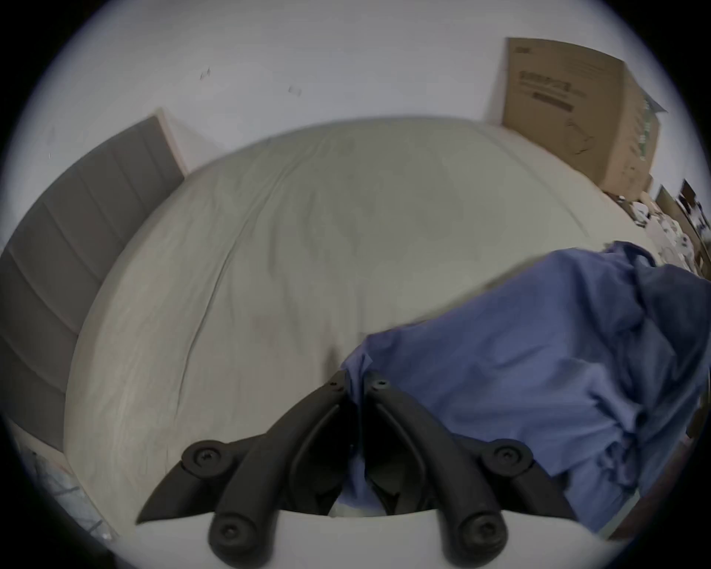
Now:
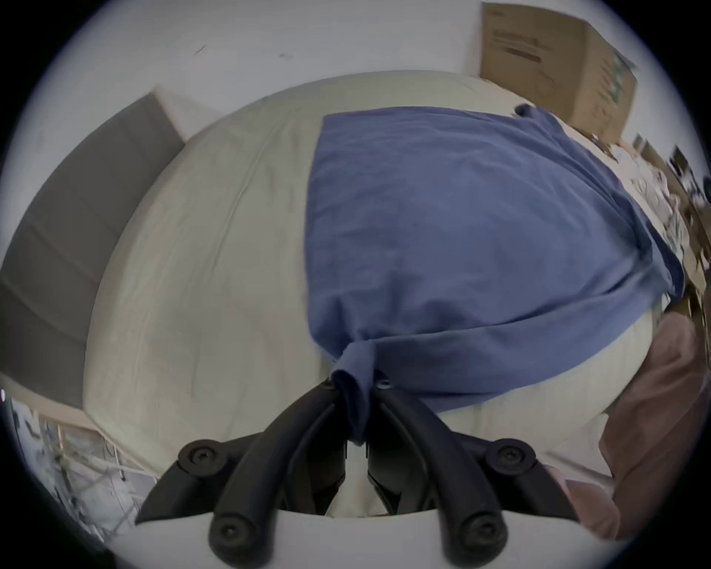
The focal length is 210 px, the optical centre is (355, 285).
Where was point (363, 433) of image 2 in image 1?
on the gripper
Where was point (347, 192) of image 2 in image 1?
hidden
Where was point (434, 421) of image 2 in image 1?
on the gripper
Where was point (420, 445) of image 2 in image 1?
on the gripper
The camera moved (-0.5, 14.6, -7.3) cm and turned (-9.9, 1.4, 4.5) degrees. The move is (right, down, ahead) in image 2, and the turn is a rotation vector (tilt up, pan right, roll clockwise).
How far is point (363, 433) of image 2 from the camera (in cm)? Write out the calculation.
Match in image 1: it moves with the camera, so can't triangulate
Depth ≈ 8.6 cm
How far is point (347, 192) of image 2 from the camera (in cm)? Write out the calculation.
Match in image 1: hidden, so can't triangulate
Depth ≈ 19.5 cm
